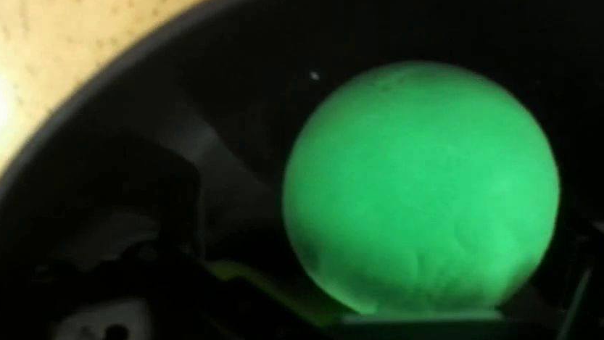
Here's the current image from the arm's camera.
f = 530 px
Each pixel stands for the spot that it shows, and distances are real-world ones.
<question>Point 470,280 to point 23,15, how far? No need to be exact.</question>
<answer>about 13 cm</answer>
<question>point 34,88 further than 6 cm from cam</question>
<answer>yep</answer>
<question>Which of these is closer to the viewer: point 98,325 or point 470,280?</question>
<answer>point 98,325</answer>
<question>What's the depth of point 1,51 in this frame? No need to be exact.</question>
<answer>about 13 cm</answer>
